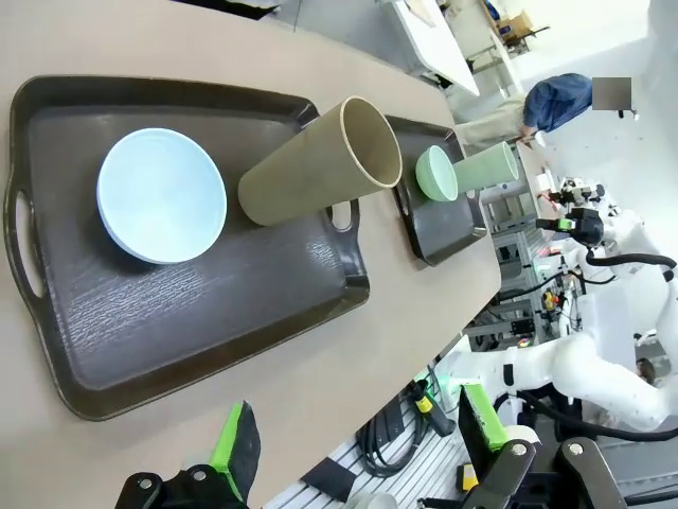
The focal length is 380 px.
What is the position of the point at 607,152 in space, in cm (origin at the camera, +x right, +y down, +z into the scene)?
(271.1, -109.4, 302.7)

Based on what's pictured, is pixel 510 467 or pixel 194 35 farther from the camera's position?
pixel 194 35

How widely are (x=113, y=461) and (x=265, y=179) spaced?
0.991 feet

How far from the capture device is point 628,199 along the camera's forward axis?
2998 millimetres

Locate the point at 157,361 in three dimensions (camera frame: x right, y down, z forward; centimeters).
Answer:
(-15.6, 8.7, 30.7)

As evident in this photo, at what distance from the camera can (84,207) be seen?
27.4cm

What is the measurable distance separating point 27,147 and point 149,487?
29.9 centimetres

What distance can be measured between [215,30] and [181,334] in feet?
1.29

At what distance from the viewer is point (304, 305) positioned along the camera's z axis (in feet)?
1.56

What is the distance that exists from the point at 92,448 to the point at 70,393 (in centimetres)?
5.3

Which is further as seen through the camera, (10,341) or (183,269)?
(183,269)

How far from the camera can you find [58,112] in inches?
10.16

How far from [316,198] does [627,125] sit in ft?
13.23

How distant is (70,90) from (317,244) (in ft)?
1.19

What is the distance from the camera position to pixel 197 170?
1.115 feet

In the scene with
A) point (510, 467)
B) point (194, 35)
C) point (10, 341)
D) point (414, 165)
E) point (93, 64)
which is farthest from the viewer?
point (414, 165)

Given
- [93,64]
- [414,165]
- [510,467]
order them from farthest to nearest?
[414,165] > [93,64] > [510,467]

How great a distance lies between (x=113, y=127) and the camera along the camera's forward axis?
0.995 feet

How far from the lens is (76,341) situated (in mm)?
246

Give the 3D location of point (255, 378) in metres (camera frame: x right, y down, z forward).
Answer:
(-0.087, 0.128, 0.409)

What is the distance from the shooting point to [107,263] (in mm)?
284

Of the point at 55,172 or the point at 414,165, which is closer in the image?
the point at 55,172

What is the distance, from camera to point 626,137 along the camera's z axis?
2872mm
